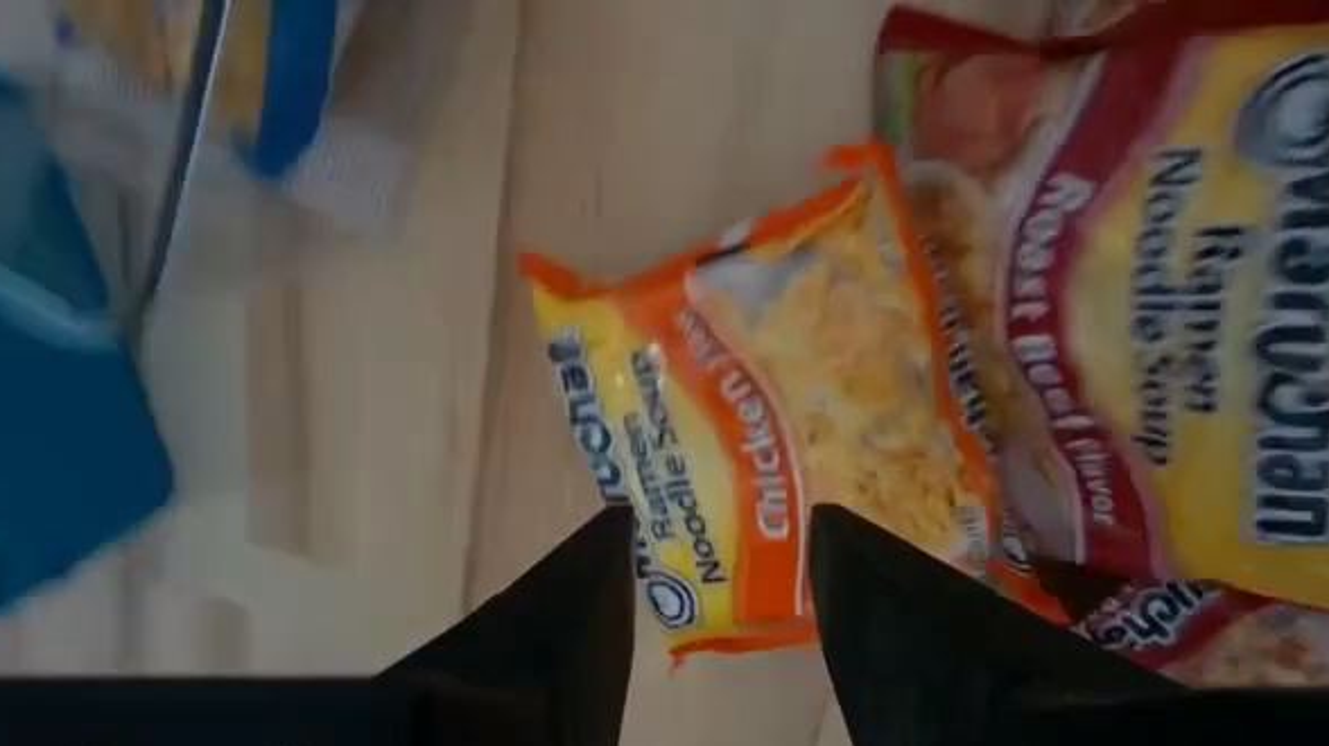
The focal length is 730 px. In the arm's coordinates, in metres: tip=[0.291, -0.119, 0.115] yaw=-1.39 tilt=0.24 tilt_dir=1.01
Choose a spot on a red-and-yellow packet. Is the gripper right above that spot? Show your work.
Red-and-yellow packet: at (1160, 340)
Where the gripper would land: (760, 442)
Gap right in the picture ≈ 0.082 m
Gap up in the picture ≈ 0.027 m
Picture right, in the arm's axes = (cos(yaw), sin(yaw)) = (cos(-1.39), sin(-1.39)) = (0.180, -0.984)
Picture up, in the arm's axes = (-sin(yaw), cos(yaw)) = (0.984, 0.180)
Move = gap right · picture right + gap up · picture up = 0.082 · (0.180, -0.984) + 0.027 · (0.984, 0.180) = (0.041, -0.076) m
Goal = tip + move = (0.291, -0.119) + (0.041, -0.076) = (0.332, -0.195) m
Length of the move = √(0.041² + (-0.076)²) = 0.086 m
Lined up (within 0.02 m)? 0.086 ≥ 0.02, so no
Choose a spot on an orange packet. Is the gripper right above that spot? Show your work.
Orange packet: at (744, 423)
Where the gripper would land: (760, 442)
Gap right in the picture ≈ -0.003 m
Gap up in the picture ≈ 0.005 m
Picture right, in the arm's axes = (cos(yaw), sin(yaw)) = (cos(-1.39), sin(-1.39)) = (0.180, -0.984)
Picture up, in the arm's axes = (-sin(yaw), cos(yaw)) = (0.984, 0.180)
Move = gap right · picture right + gap up · picture up = -0.003 · (0.180, -0.984) + 0.005 · (0.984, 0.180) = (0.004, 0.004) m
Goal = tip + move = (0.291, -0.119) + (0.004, 0.004) = (0.295, -0.115) m
Length of the move = √(0.004² + 0.004²) = 0.006 m
Lined up (within 0.02 m)? 0.006 < 0.02, so yes
